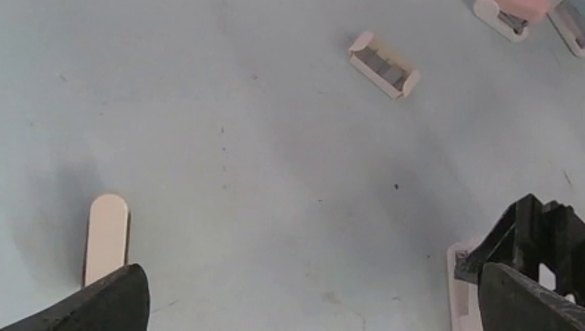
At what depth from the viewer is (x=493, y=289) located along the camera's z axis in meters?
0.132

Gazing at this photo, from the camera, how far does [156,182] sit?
16.42 inches

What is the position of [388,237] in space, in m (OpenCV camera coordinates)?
(0.079, 0.059, 0.458)

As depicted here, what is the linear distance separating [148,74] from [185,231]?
12.7 centimetres

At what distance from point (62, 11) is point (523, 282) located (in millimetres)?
420

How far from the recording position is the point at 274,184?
445 mm

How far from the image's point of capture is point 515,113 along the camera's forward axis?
554 mm

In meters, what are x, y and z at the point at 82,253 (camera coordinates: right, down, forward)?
(-0.140, 0.059, 0.383)

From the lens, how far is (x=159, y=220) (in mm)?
407

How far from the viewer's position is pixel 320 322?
0.414m

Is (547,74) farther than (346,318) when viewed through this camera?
Yes

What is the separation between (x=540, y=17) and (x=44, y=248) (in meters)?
0.490

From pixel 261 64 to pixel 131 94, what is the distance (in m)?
0.110

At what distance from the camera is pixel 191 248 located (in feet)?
1.332

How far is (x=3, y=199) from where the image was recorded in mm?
381

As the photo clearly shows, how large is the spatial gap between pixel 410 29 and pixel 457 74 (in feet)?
0.203

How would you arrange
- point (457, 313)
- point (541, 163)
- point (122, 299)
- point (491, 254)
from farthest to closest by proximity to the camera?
point (541, 163), point (457, 313), point (491, 254), point (122, 299)

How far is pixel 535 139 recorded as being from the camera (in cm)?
54.9

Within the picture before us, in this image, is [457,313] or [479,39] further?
[479,39]

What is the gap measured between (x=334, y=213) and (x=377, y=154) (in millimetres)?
71

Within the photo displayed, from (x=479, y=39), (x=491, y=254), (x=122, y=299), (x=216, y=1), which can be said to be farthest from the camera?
(x=479, y=39)

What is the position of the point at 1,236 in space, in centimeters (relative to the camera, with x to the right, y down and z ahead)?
(-18.7, 4.6, 37.2)

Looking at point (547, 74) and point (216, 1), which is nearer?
point (216, 1)
